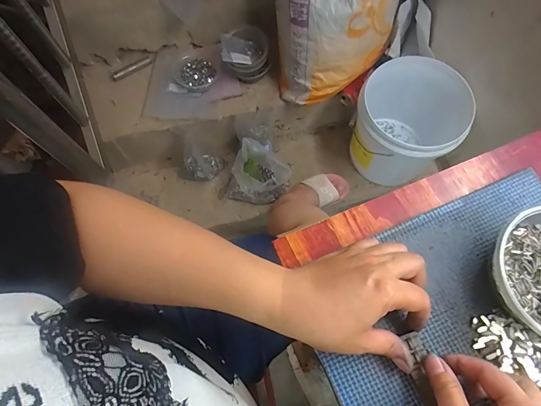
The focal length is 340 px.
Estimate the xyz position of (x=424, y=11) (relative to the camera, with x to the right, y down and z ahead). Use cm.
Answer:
(40.0, -49.9, 88.7)

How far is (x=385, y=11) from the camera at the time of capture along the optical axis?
2.548 ft

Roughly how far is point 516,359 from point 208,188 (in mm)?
898

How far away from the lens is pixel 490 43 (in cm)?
75.9

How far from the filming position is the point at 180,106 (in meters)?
0.98

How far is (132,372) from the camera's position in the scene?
19.8 cm

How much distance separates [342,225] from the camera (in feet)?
1.12

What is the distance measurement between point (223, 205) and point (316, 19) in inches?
22.23

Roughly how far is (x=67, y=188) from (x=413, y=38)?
94.9 centimetres

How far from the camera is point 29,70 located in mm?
688

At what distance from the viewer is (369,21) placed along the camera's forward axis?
2.551 feet

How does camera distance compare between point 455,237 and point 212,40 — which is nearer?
point 455,237

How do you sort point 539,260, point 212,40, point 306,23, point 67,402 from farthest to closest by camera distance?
point 212,40
point 306,23
point 539,260
point 67,402

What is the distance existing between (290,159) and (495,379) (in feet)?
2.98

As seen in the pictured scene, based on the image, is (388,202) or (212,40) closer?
(388,202)

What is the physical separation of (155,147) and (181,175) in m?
0.11

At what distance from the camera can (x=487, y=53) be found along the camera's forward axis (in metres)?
0.77

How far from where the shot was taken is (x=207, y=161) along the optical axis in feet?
3.37

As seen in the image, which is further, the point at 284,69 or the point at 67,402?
the point at 284,69

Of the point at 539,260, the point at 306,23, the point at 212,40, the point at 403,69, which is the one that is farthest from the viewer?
the point at 212,40

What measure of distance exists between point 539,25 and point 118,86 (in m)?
1.04

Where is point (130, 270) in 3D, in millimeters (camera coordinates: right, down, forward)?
(-111, 54, 271)

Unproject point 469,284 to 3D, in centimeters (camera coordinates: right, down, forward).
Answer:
(18.4, 7.5, 31.4)
